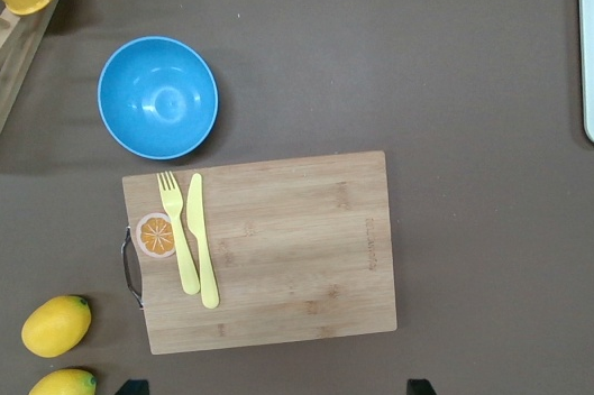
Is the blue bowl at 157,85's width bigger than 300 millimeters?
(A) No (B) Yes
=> A
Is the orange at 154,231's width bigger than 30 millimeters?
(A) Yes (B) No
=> A
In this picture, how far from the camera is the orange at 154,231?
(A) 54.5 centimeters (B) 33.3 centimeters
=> A
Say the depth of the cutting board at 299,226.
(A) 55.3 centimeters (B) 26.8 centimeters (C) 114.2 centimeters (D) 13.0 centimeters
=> A
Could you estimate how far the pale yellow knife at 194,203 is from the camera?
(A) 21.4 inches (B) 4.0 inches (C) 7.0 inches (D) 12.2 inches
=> A
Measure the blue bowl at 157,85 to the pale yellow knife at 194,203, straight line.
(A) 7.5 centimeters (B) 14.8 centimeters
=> B
